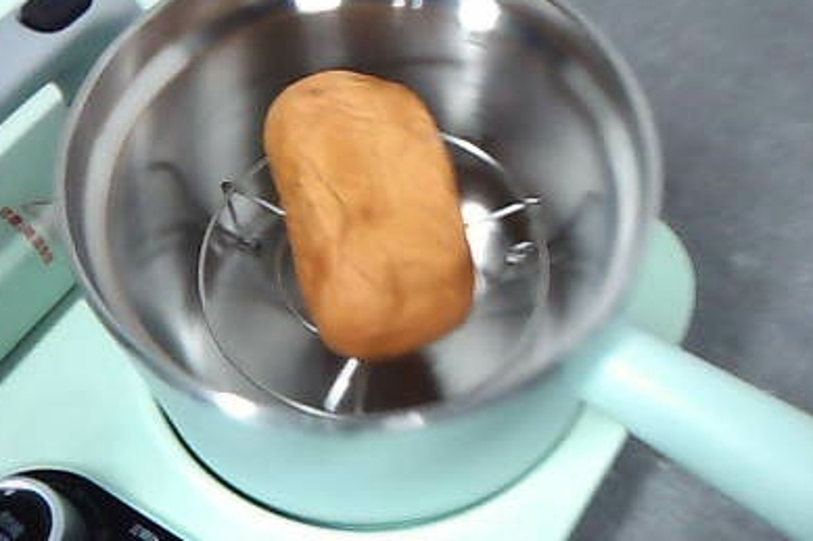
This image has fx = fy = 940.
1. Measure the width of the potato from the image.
Looks like 48 millimetres.
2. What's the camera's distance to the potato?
It's roughly 245 millimetres from the lens.
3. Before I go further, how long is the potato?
84 millimetres or so.
